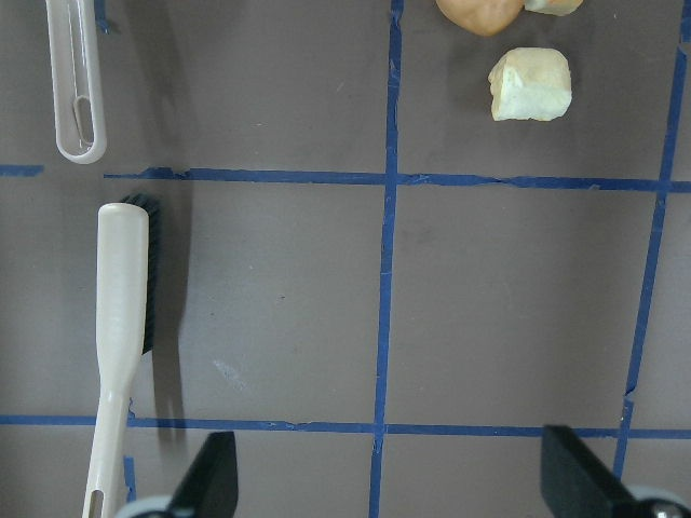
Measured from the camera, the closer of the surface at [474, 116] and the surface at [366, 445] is the surface at [474, 116].
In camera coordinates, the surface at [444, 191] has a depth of 437 millimetres.
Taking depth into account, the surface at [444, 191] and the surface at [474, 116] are 67 millimetres apart.
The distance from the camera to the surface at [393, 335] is 466 millimetres.
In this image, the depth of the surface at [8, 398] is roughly 482 millimetres.
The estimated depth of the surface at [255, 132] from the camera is 428 millimetres.
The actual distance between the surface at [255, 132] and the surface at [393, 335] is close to 219 millimetres.
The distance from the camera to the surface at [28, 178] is 438 millimetres.
